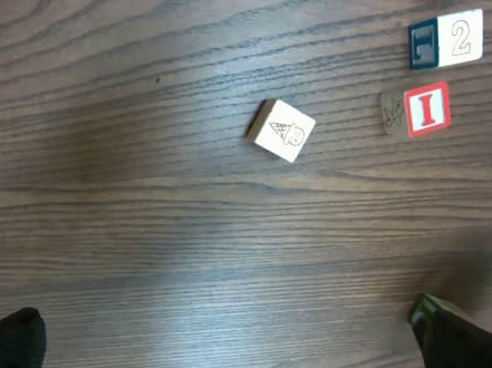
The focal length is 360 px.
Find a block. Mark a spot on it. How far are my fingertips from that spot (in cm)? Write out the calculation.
Where the fingertips would meet: at (225, 329), depth ~ 9.5 cm
Block: at (283, 126), depth ~ 22.6 cm
Ahead = object depth - fingertip depth = 22.6 - 9.5 = 13.1 cm
Right of the fingertips ~ 3.5 cm
Down from the fingertips ~ -8.0 cm
Distance = sqrt(ahead**2 + right**2 + down**2) = sqrt(13.1**2 + 3.5**2 + (-8.0)**2) = 15.7 cm
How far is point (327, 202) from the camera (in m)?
0.28
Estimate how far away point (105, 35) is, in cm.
22.8
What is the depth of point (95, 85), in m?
0.23
